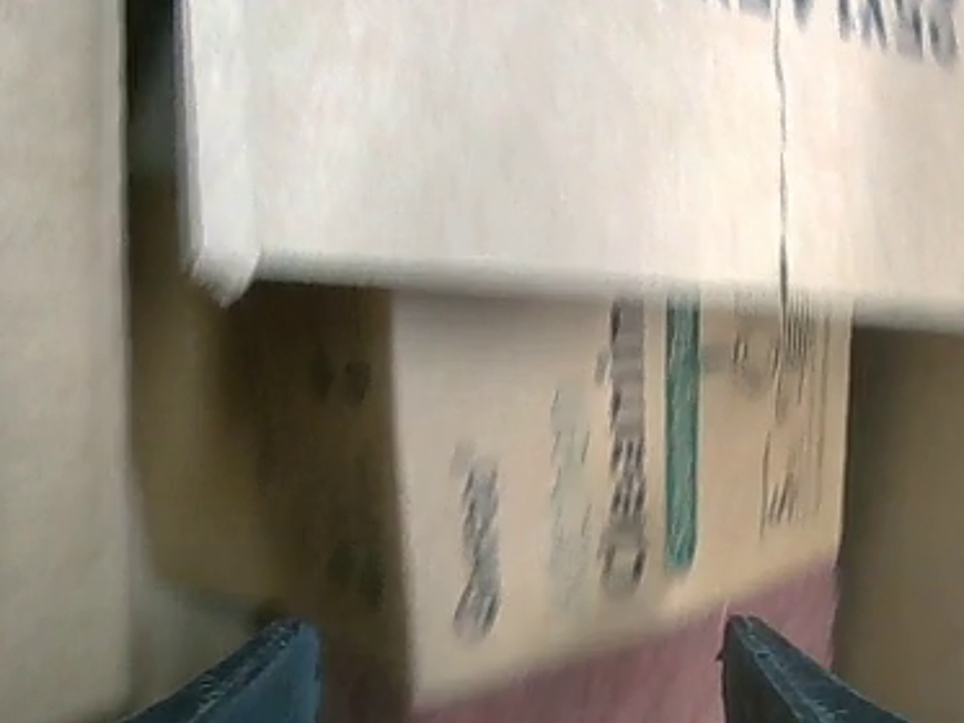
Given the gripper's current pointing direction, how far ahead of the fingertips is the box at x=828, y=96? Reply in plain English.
3.7 cm or so.
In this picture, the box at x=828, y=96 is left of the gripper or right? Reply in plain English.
I'd say right.
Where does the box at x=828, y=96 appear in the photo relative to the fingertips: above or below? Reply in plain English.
The box at x=828, y=96 appears above the fingertips in the photo.
